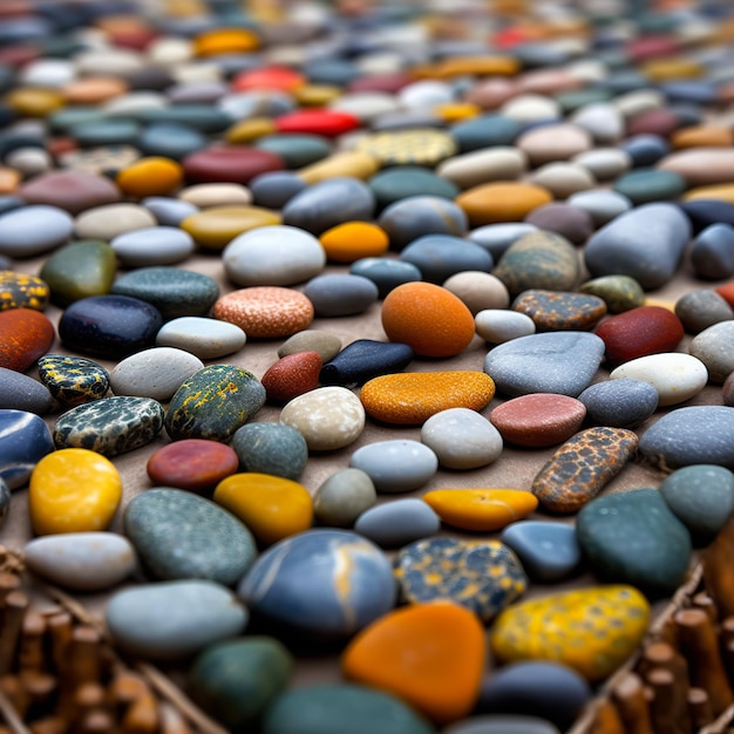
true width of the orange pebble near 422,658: 3 centimeters
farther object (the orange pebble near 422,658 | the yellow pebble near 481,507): the yellow pebble
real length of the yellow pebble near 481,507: 3 centimeters
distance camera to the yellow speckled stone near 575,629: 34 centimeters
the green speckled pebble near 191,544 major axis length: 4 centimeters
